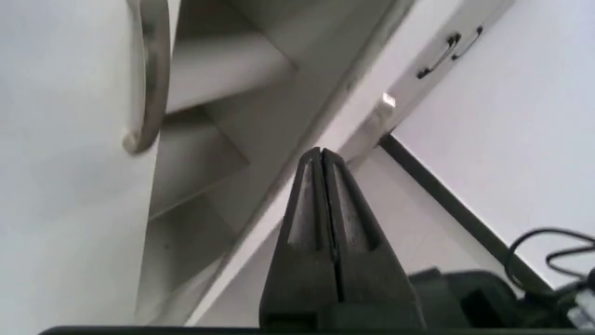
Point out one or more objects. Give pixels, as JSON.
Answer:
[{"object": "handle", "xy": [149, 84]}]

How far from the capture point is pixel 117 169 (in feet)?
0.613

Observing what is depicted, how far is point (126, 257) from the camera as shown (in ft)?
0.838

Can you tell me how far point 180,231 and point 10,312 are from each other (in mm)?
505

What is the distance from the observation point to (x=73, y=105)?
0.141 m

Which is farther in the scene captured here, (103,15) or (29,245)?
(29,245)

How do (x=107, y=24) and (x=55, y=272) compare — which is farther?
(x=55, y=272)

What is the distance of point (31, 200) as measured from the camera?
15.0 cm

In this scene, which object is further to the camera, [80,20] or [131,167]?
[131,167]

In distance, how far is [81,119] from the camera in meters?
0.148

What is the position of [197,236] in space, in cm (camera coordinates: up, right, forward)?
(-14.6, -21.5, 66.5)

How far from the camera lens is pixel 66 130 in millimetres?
145

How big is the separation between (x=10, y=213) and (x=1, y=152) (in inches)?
1.45

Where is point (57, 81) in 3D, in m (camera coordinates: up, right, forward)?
(0.039, -0.104, 0.130)

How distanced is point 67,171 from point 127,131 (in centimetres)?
3.7

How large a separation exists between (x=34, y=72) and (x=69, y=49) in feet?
0.053

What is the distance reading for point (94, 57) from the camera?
138 millimetres

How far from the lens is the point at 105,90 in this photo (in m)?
0.151
